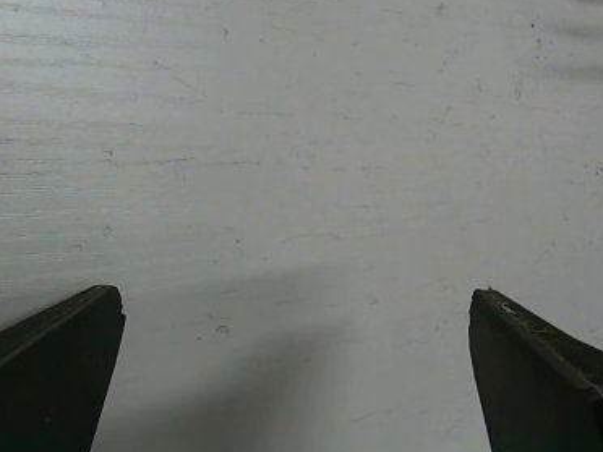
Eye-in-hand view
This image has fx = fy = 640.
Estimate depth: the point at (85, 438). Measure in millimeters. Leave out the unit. 131
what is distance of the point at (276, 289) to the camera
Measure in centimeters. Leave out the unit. 17.7
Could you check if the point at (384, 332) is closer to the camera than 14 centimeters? no
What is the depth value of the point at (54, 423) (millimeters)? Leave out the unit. 116
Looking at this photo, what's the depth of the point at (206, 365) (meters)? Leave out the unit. 0.167
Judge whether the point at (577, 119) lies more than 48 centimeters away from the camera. no
